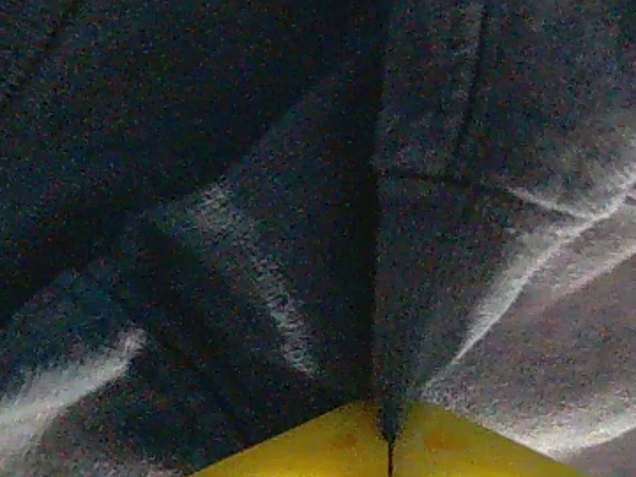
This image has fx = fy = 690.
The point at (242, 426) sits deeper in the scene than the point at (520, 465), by four centimetres.
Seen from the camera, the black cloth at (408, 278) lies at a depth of ten centimetres.
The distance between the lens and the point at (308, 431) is eight centimetres.
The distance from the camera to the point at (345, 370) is eleven centimetres.
